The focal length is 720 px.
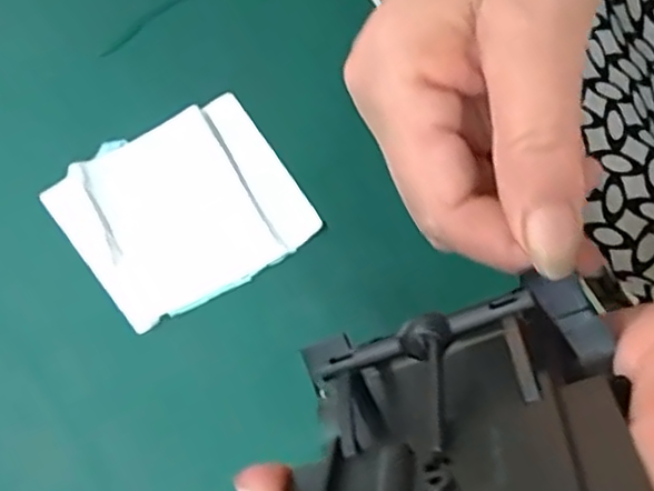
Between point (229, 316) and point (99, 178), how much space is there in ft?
0.244

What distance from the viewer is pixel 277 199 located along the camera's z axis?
27.8 cm

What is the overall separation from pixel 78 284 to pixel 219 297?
0.055m

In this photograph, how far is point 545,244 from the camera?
0.169 metres

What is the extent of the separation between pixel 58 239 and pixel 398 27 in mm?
168

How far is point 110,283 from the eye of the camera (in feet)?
0.885

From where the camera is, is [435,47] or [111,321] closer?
[435,47]

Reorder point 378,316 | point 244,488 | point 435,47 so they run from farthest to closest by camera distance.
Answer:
point 378,316 > point 435,47 > point 244,488

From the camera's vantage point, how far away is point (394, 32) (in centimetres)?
18.0

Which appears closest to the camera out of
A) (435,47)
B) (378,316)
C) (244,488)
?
(244,488)

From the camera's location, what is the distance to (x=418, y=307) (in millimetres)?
264

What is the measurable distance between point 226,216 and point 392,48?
11.8 cm

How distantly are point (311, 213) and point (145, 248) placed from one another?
0.212ft

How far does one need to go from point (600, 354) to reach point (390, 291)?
0.103 metres

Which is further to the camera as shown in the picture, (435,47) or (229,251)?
(229,251)

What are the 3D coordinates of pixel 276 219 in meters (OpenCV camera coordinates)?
(-0.019, -0.010, 0.275)

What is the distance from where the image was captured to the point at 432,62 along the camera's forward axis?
17.7 centimetres

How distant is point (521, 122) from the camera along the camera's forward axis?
16.9 centimetres

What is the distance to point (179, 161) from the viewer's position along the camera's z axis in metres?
0.283

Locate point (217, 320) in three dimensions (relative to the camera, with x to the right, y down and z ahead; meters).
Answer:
(-0.041, 0.028, 0.268)

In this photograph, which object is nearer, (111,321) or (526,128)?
(526,128)

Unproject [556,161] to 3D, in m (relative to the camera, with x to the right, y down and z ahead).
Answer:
(0.053, -0.019, 0.166)

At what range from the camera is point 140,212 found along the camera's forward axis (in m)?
0.278
